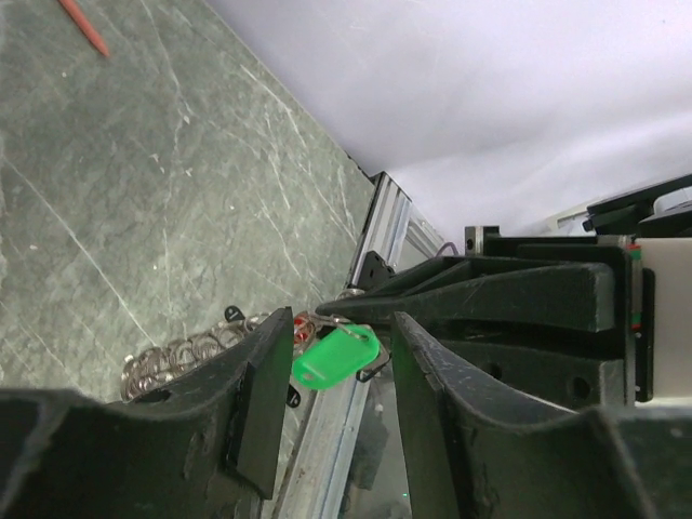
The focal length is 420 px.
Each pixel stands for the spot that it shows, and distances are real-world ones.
> What is the distance between the spot at 137,124 and the spot at 98,212, measured point to point?
0.122m
> Say which is more distant from the camera: the spot at 137,124 or the spot at 611,325.
the spot at 137,124
> Give me the range from the camera to the spot at 593,23.
0.560m
> From the camera's point of view, is the spot at 98,212 or the spot at 297,190 farther away?
the spot at 297,190
> Distance, the spot at 593,23 to the spot at 324,397?
0.617m
